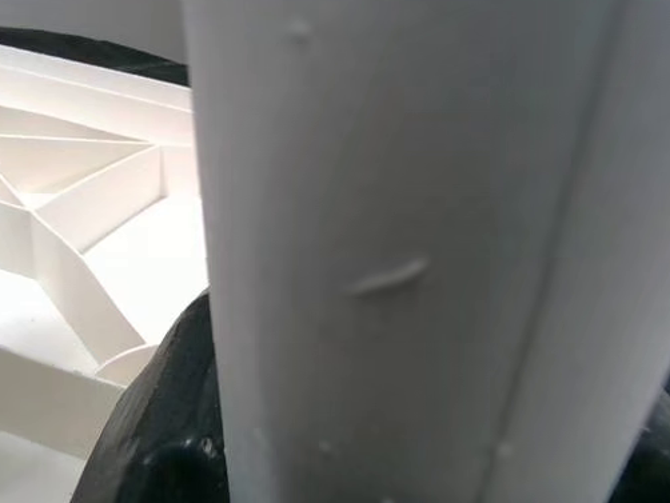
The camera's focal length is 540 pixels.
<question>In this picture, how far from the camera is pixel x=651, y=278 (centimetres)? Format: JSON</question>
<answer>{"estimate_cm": 5.6}</answer>
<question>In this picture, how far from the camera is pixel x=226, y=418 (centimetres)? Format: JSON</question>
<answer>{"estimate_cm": 6.1}</answer>
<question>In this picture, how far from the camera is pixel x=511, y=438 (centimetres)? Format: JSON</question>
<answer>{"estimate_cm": 5.9}</answer>
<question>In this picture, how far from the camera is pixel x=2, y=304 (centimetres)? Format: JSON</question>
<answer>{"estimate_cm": 22.1}</answer>
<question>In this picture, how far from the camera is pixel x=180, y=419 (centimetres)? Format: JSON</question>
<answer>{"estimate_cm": 6.1}</answer>
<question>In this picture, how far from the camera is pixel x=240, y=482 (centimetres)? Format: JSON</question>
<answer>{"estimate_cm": 6.2}</answer>
